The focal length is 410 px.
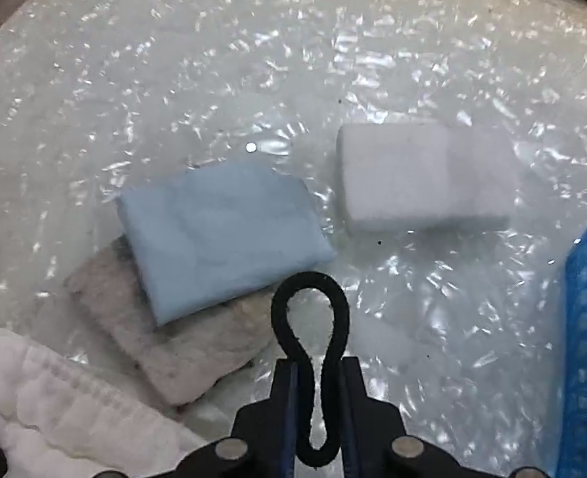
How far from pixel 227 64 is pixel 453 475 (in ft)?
0.850

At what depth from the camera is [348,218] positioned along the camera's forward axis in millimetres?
174

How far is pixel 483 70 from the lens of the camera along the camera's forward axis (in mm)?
237

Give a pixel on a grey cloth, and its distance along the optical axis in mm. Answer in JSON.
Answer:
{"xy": [175, 344], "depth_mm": 156}

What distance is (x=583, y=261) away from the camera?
156 millimetres

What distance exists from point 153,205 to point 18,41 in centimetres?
33.6

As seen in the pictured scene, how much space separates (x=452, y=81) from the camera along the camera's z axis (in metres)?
0.232

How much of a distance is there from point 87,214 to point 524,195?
9.45 inches

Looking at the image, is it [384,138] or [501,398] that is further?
[384,138]

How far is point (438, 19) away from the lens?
26.7 cm

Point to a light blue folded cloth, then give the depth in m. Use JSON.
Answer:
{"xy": [220, 232], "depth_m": 0.172}

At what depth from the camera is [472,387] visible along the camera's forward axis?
15.0cm

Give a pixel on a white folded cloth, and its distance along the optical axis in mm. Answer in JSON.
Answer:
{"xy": [424, 185], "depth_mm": 173}

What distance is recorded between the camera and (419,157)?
0.180 metres

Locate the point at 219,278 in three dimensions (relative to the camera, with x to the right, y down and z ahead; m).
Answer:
(-0.030, 0.016, 0.161)

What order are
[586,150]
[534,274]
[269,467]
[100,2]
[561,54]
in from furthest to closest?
[100,2], [561,54], [586,150], [534,274], [269,467]

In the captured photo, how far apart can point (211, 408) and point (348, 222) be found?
98mm

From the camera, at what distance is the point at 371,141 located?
0.615ft

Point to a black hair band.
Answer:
(309, 337)

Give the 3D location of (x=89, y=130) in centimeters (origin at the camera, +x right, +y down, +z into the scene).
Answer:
(-13.5, -7.3, 23.6)

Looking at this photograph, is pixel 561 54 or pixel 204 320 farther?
pixel 561 54
